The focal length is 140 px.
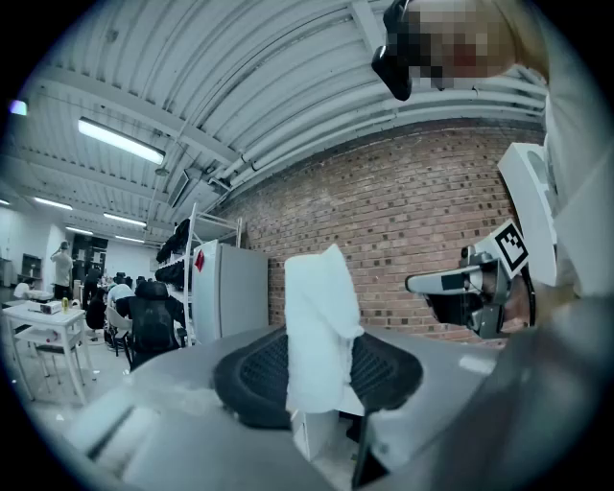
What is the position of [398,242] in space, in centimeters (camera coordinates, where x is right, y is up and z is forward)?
(59.8, 3.8, 88.9)

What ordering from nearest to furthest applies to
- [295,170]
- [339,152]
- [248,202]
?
[339,152] < [295,170] < [248,202]

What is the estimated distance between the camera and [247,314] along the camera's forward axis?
1073mm

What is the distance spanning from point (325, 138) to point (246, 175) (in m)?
1.017

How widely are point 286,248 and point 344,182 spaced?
0.790 meters

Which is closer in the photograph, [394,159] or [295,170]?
[394,159]

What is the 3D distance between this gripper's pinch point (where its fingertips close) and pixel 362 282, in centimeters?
94.6

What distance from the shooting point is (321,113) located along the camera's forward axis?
36.79 inches

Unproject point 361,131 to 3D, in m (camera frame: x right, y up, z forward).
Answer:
(0.484, 1.098, 1.111)

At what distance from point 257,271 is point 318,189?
92.8 cm

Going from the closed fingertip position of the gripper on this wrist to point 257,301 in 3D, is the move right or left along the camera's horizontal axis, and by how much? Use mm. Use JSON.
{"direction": "left", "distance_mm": 468}

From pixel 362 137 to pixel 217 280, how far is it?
1.737m

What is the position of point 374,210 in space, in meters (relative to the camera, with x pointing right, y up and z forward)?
(0.476, 0.275, 0.998)

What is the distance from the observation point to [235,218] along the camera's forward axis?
75.02 inches

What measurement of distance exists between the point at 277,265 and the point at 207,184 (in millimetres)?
1646

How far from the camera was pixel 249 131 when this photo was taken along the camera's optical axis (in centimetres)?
137.5

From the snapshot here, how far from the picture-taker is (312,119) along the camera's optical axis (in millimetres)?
987

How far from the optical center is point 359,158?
111.9 centimetres

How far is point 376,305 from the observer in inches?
35.11

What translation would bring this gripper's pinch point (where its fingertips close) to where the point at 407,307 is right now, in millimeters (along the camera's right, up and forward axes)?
(622, -334, 687)

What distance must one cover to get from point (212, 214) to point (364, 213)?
102.68 inches

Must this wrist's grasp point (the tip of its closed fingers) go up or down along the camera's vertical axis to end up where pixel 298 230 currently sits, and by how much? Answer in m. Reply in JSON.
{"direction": "up", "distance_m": 0.209}

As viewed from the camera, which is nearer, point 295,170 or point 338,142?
point 338,142

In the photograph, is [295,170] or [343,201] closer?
[343,201]

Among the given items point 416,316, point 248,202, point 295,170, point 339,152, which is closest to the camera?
point 416,316

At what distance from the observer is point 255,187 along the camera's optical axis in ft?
5.862

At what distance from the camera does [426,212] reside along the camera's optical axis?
0.822 metres
